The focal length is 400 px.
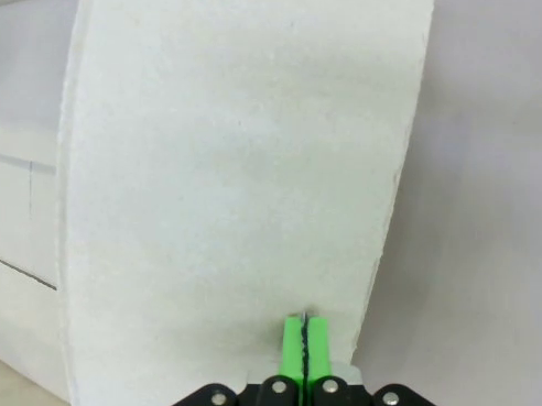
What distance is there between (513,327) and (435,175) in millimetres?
104

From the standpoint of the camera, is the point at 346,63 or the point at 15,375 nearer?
the point at 346,63

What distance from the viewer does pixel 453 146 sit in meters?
0.187

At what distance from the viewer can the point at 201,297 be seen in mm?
135

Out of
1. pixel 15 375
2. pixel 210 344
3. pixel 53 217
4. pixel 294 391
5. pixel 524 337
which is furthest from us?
pixel 15 375

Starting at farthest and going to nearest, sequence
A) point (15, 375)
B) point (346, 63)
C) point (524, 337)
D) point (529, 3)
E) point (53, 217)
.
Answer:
point (15, 375)
point (53, 217)
point (524, 337)
point (529, 3)
point (346, 63)

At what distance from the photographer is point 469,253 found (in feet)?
0.635

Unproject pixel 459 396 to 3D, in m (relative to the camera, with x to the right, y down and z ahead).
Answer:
(0.120, 0.121, 0.207)

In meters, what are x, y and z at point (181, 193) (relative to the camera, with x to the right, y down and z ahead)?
(-0.029, -0.003, 0.125)

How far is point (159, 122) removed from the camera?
12.0cm

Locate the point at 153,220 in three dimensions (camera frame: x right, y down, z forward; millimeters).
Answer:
(-39, 6, 127)

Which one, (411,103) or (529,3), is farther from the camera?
(529,3)

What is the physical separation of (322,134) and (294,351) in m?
0.069

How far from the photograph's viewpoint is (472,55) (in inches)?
6.92

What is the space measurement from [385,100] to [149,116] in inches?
2.99

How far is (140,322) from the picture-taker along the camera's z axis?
0.136m

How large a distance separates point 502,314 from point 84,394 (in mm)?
225

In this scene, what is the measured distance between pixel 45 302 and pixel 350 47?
0.291 metres

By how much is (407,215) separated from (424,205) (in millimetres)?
11

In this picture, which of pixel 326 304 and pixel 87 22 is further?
pixel 326 304

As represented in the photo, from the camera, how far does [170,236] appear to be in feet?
0.422

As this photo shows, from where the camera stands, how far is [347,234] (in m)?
0.132

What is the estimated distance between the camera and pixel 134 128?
0.398 ft
